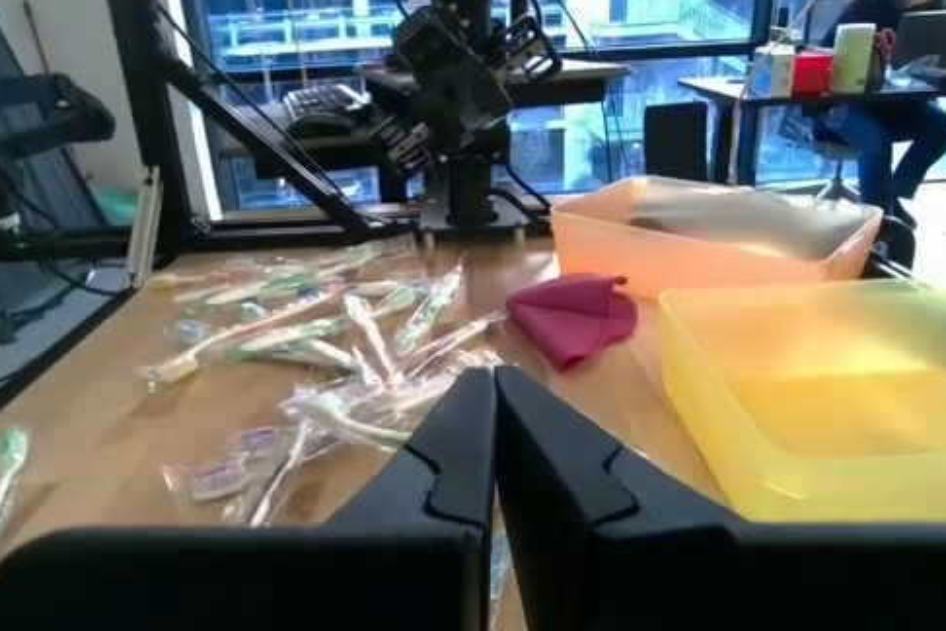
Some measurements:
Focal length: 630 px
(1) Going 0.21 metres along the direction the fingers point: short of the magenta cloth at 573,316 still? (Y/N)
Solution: Y
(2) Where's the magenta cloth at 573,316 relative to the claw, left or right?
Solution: right
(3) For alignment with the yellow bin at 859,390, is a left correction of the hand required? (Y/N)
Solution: N
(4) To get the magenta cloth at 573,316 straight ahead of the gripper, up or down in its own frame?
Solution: down
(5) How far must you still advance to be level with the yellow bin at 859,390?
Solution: approx. 269 millimetres
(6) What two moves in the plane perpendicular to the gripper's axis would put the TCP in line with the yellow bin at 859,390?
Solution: right by 268 millimetres, down by 160 millimetres
